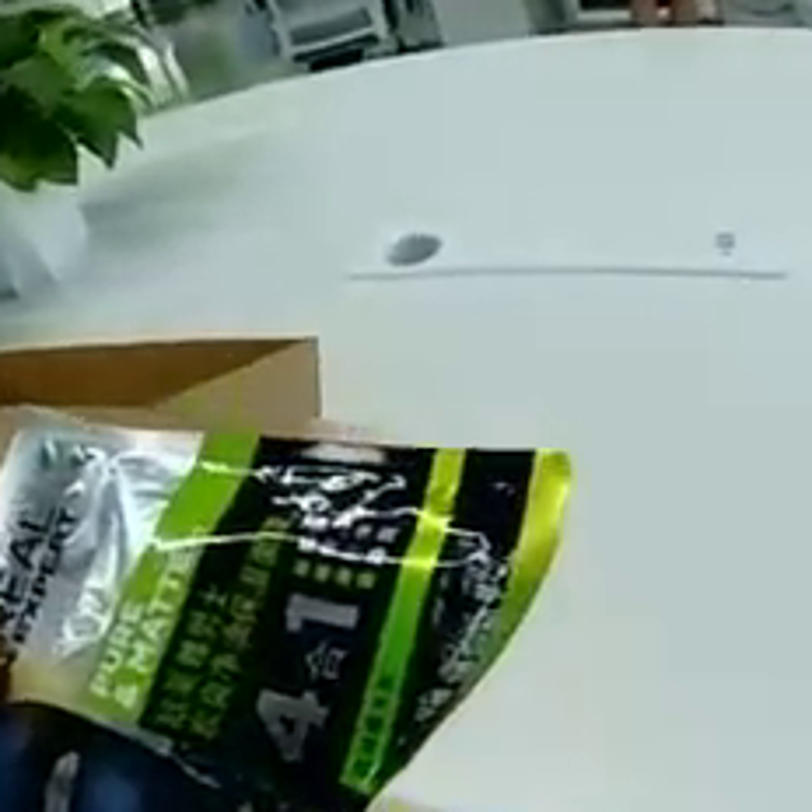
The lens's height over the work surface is ten inches.
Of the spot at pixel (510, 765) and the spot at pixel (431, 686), the spot at pixel (431, 686) is higher.
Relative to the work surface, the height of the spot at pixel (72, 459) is six inches.
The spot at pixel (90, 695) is five inches above the work surface.
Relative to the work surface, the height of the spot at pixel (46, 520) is five inches.
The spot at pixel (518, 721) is zero inches above the work surface.
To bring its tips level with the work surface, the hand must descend five inches.
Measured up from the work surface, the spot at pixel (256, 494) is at five inches.
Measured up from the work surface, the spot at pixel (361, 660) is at five inches.
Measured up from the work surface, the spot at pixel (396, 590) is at five inches.
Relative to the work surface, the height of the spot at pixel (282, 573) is five inches.
